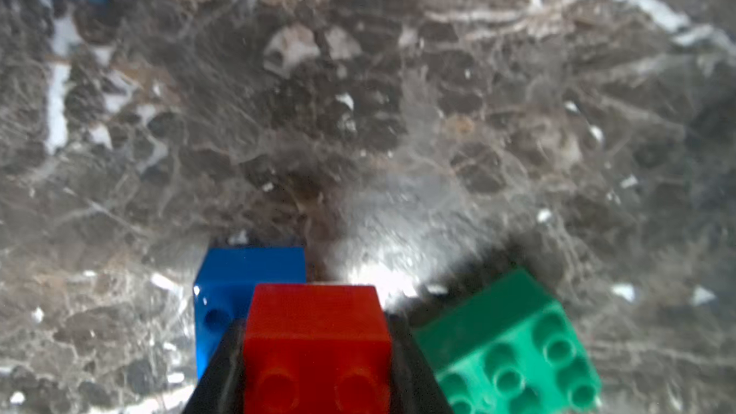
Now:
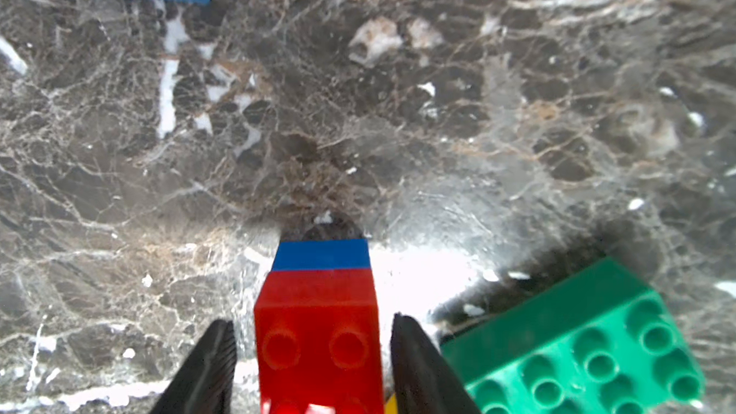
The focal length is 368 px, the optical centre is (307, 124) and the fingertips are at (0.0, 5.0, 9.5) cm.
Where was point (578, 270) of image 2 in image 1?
[492, 281]
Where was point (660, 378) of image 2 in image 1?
[562, 387]
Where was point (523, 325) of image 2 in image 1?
[441, 339]
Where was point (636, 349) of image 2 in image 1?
[540, 362]
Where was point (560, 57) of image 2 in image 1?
[475, 71]
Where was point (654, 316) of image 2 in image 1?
[557, 327]
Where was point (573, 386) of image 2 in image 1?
[484, 402]
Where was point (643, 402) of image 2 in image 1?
[546, 413]
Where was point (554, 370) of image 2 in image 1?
[467, 387]
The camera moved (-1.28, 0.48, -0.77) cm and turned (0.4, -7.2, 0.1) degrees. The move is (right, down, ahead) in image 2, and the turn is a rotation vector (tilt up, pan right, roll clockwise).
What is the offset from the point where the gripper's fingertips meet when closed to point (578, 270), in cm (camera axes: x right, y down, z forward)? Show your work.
Match in image 1: (492, 281)
Lens distortion: small
Corrected for the turn = (492, 281) rotated by (-0.4, 7.2, -0.1) degrees = (555, 296)
Parallax in y = 296 − 270 = 26 px
Pixels from centre = 296 − 124 = 172 px
Depth = (focal length × move down − pixels from centre × move ahead) ÷ parallax = (368 × 0.48 − 172 × (-0.77)) ÷ 26 = (176.64 − (-132.44)) ÷ 26 = 309.08 ÷ 26 = 11.9 cm
Right of the camera ≈ 8.8 cm
Down from the camera ≈ 4.4 cm
From the fingertips = (right, down, depth) − fingertips = (8.8, 4.4, 11.9) − (0.0, 5.0, 9.5) = (8.8, -0.6, 2.4) cm
Is that point where the fingertips would close? no
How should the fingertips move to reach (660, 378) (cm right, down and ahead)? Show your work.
Match in image 1: (562, 387)
Lens distortion: small
Corrected for the turn = (562, 387) rotated by (-0.4, 7.2, -0.1) degrees = (640, 418)
Parallax in y = 418 − 378 = 40 px
Pixels from centre = 418 − 124 = 294 px
Depth = (focal length × move down − pixels from centre × move ahead) ÷ parallax = (368 × 0.48 − 294 × (-0.77)) ÷ 40 = (176.64 − (-226.38)) ÷ 40 = 403.02 ÷ 40 = 10.1 cm
Right of the camera ≈ 9.8 cm
Down from the camera ≈ 6.5 cm
From the fingertips = (right, down, depth) − fingertips = (9.8, 6.5, 10.1) − (0.0, 5.0, 9.5) = (9.8, 1.5, 0.6) cm
Is that point where the fingertips would close? no
